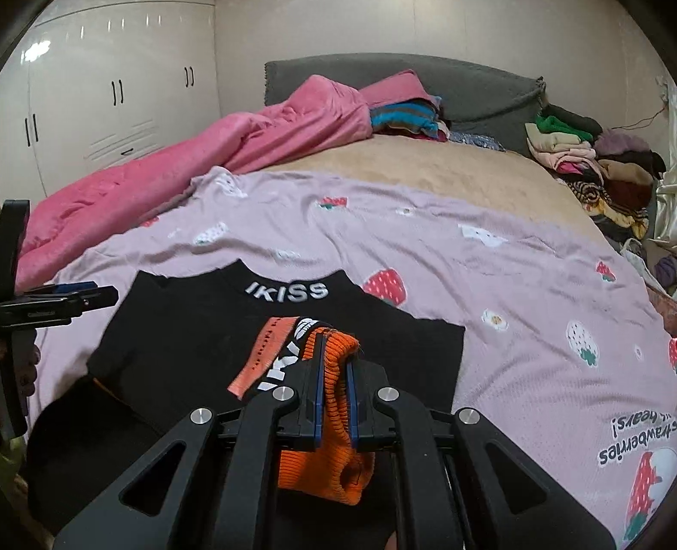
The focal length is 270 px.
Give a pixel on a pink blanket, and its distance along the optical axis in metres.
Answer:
(208, 167), 0.662 metres

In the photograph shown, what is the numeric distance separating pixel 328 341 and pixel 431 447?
0.060 m

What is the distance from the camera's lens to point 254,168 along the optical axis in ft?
2.613

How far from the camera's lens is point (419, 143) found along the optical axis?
3.891 feet

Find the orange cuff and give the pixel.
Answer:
(333, 407)

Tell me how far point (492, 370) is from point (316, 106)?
121.8 centimetres

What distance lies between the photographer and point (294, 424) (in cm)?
6.4

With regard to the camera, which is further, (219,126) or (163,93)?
(163,93)

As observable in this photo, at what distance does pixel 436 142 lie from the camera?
1.239 metres

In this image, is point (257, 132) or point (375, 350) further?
point (257, 132)

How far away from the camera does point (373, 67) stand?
1.455 metres

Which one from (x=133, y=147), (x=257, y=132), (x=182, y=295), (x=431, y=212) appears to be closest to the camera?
(x=182, y=295)

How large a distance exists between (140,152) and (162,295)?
2.189 m

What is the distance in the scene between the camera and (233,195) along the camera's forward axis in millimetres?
573

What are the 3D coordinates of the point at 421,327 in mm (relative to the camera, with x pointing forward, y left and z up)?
(247, -82, -51)

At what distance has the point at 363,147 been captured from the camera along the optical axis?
106.5 cm

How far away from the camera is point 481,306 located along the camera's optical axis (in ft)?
0.920

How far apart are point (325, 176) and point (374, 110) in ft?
3.248

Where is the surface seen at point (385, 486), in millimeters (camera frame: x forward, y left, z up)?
(139, -34, -148)
